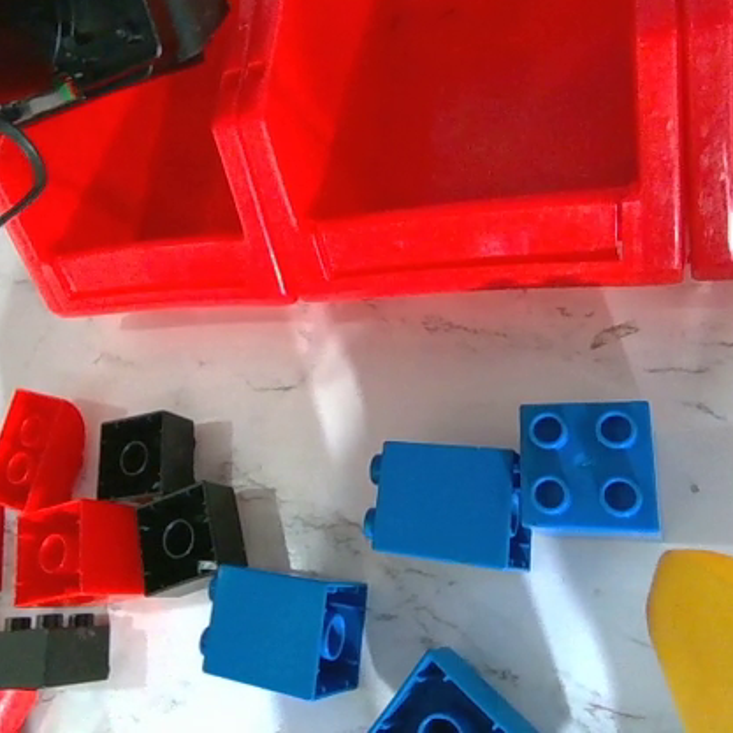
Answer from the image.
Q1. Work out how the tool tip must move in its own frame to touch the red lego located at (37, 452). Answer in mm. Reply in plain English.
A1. Measured from the fingertips in the tool frame, the red lego located at (37, 452) lies 112 mm to the left, 96 mm down and 162 mm forward.

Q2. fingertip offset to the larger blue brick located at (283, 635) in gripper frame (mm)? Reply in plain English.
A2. I'd say 8 mm to the left, 96 mm down and 73 mm forward.

